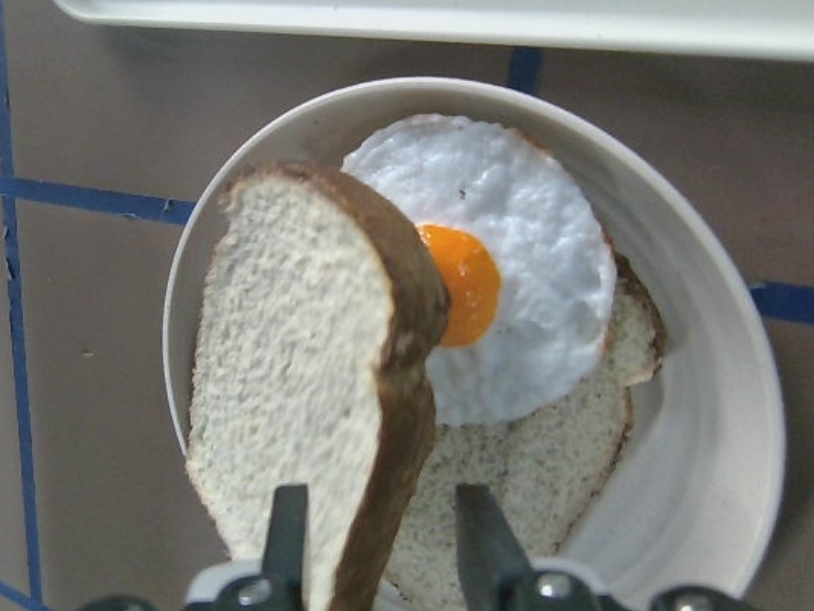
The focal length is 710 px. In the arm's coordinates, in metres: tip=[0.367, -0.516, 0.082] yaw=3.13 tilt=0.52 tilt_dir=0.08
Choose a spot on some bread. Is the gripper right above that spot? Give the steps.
Bread: pixel (323, 311)
Where the gripper would land: (388, 522)
Offset right in the picture ≈ -0.022 m
Offset up in the picture ≈ 0.046 m
Picture right, in the arm's axes = (cos(yaw), sin(yaw)) = (cos(3.13), sin(3.13)) = (-1.000, 0.012)
Picture up, in the arm's axes = (-sin(yaw), cos(yaw)) = (-0.012, -1.000)
Move = offset right × picture right + offset up × picture up = -0.022 × (-1.000, 0.012) + 0.046 × (-0.012, -1.000) = (0.021, -0.046) m
Goal = tip + move = (0.367, -0.516) + (0.021, -0.046) = (0.388, -0.562) m
Length of the move = √(0.021² + (-0.046)²) = 0.051 m
Lined up (within 0.02 m)? 0.051 ≥ 0.02, so no
